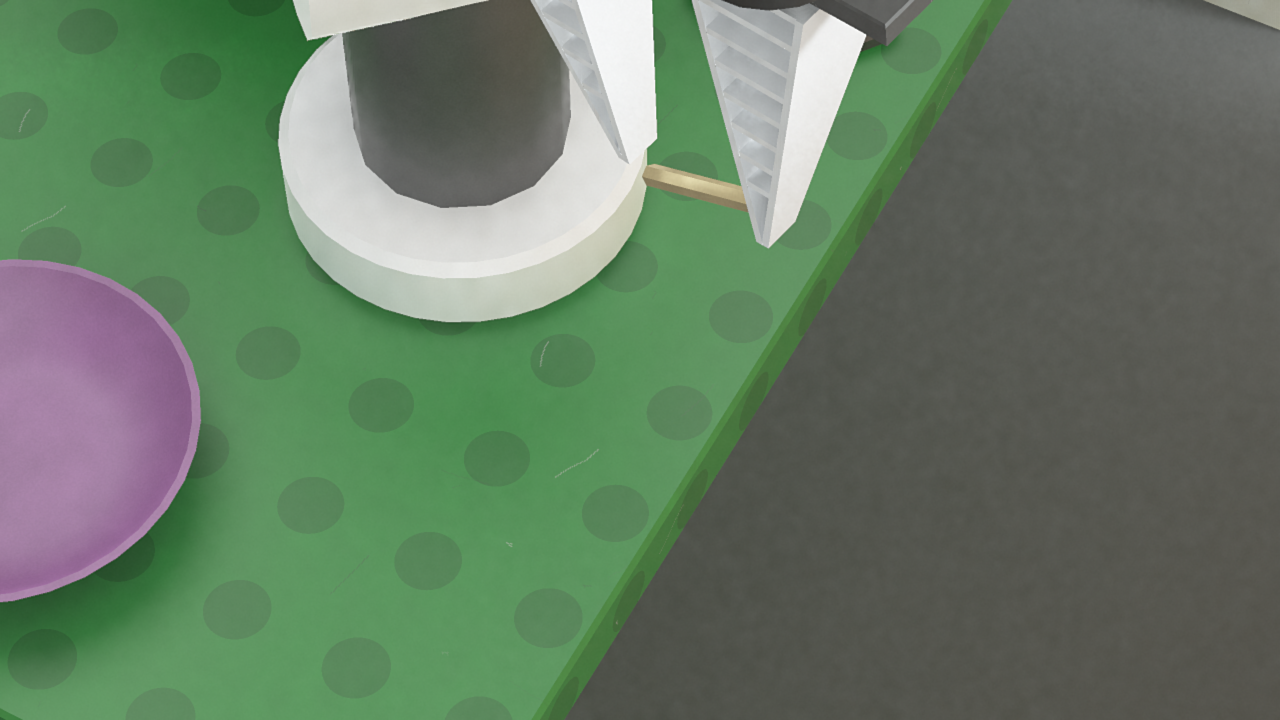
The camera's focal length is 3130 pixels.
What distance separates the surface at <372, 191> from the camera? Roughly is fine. 113 cm.
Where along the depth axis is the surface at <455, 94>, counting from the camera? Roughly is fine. 107 cm.
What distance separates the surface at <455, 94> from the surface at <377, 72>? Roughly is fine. 3 cm.
